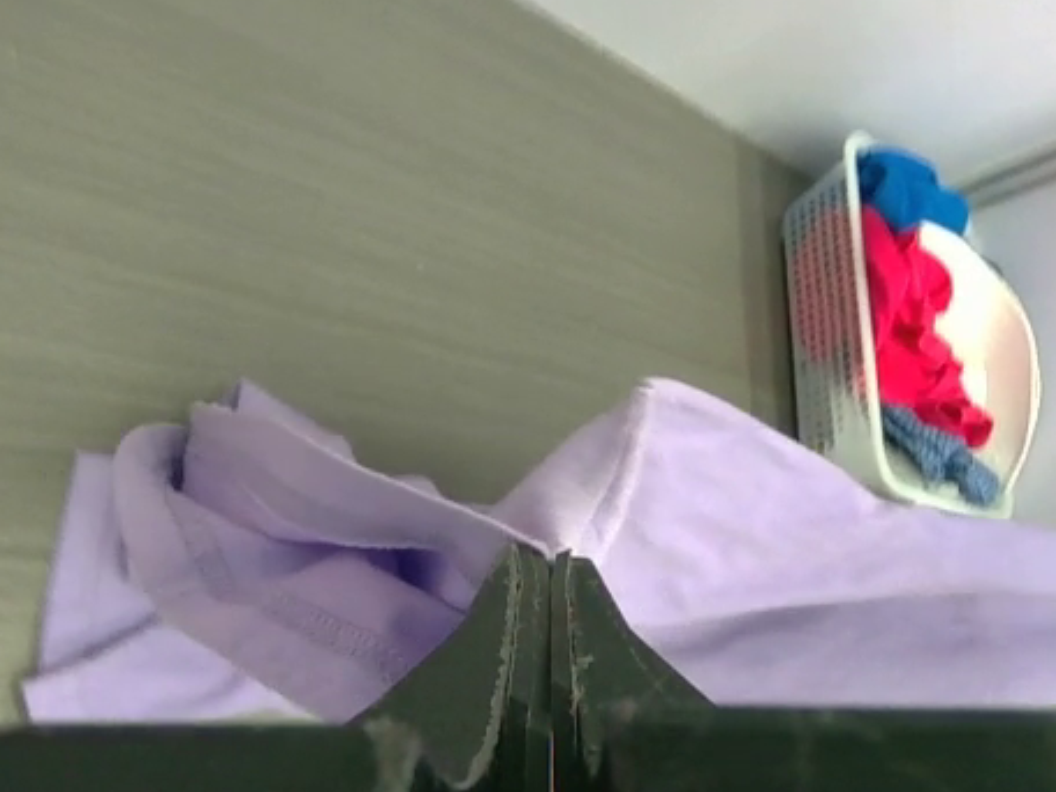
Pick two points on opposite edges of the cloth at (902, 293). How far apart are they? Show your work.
Physical size ≈ 20.2 cm
Edges: (879, 214), (942, 430)
Size in pixels = √((942 - 879)² + (430 - 214)²) = 225 px
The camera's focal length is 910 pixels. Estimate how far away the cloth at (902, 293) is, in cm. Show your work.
Depth = focal length × physical size / size in pixels = 910 × 20.2 / 225 = 81.7 cm
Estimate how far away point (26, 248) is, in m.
0.44
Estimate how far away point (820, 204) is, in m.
0.85
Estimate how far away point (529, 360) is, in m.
0.65
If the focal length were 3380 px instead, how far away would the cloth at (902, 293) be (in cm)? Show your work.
Depth = focal length × physical size / size in pixels = 3380 × 20.2 / 225 = 303.4 cm
